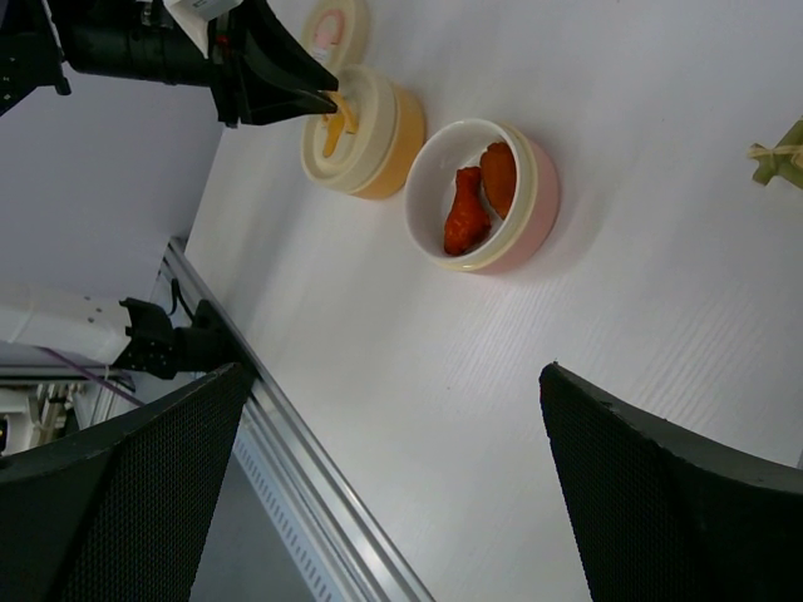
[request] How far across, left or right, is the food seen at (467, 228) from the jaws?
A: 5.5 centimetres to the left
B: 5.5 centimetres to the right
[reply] B
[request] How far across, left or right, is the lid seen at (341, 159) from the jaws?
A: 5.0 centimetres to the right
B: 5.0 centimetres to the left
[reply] B
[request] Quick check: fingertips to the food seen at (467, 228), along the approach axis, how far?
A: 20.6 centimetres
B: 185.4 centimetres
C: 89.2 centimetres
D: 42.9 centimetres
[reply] A
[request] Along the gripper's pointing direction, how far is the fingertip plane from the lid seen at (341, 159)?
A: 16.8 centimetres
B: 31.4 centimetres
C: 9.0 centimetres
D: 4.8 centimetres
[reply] B
